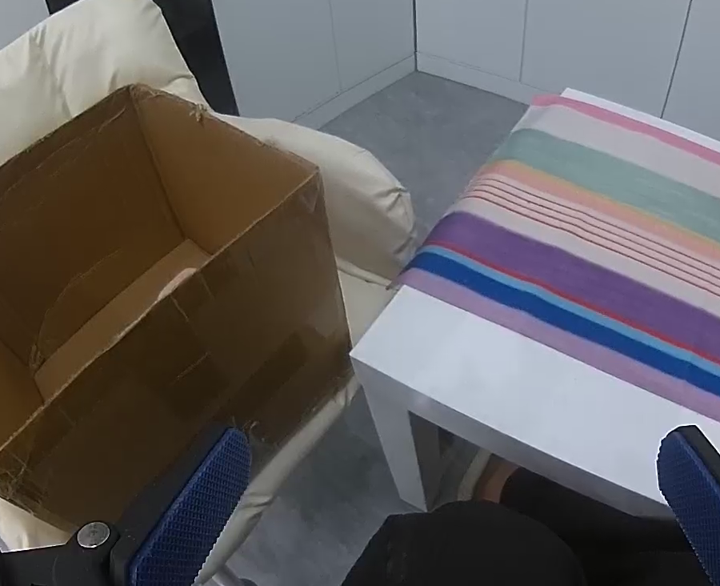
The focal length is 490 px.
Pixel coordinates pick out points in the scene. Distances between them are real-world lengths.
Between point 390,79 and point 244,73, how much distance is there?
0.624 meters

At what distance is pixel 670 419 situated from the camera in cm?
32.0

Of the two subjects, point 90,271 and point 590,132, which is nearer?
point 90,271

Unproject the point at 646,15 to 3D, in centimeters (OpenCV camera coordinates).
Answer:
(71.0, -73.3, 96.4)

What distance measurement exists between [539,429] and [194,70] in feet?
3.644

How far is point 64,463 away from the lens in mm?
223

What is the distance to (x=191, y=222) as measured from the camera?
0.535 m

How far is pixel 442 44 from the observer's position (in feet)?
4.994

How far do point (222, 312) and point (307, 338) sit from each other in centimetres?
9.9

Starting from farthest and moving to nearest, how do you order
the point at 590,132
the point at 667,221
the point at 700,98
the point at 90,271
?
1. the point at 700,98
2. the point at 590,132
3. the point at 90,271
4. the point at 667,221

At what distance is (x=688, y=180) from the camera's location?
0.491 m

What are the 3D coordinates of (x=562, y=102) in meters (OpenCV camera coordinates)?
(0.281, -0.276, 0.621)

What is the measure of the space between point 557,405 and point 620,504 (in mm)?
96

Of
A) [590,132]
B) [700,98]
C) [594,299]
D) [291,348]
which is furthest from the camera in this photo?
[700,98]

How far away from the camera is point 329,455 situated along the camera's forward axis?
32.47 inches

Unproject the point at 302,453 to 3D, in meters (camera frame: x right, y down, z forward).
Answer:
(-0.057, 0.148, 0.441)

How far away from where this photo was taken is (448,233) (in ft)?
1.576

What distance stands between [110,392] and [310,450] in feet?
0.817

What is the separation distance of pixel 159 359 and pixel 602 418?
31.1 centimetres

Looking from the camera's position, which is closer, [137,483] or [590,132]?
[137,483]

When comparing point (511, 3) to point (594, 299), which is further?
point (511, 3)

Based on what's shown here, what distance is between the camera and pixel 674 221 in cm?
45.0

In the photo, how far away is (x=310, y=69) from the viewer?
1.334 meters
